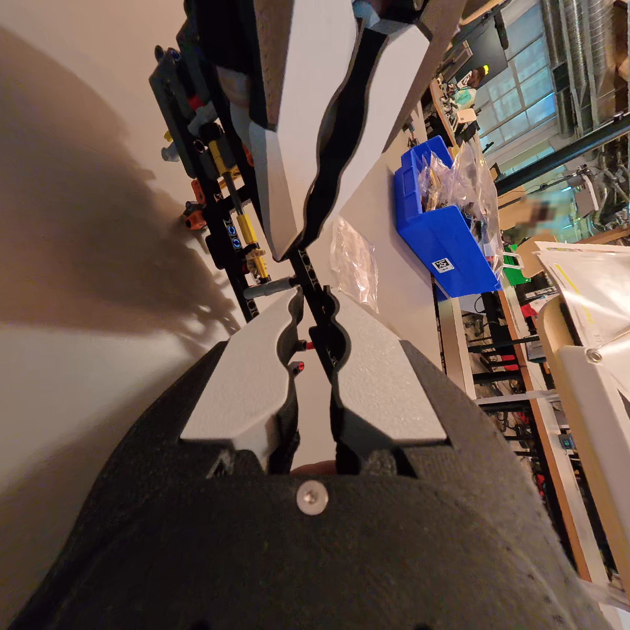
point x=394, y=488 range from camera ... 51mm.
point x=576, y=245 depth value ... 308mm.
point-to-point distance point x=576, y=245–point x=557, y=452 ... 1577mm.
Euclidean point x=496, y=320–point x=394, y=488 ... 1988mm.
